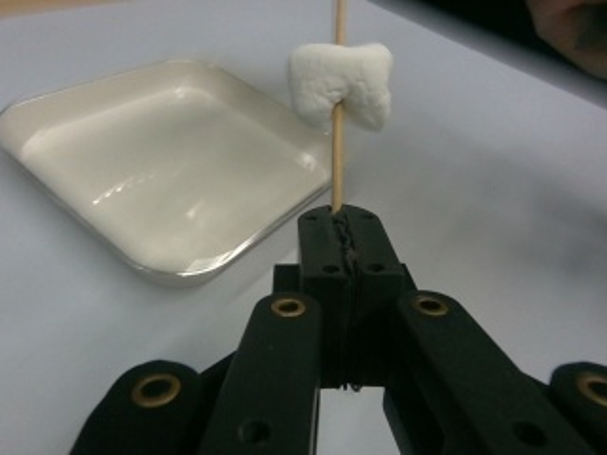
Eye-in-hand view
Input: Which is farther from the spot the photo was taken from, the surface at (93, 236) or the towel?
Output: Not in frame.
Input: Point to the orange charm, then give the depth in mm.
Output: Not in frame.
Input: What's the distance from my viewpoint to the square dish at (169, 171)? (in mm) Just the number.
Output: 231
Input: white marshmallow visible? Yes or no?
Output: Yes.
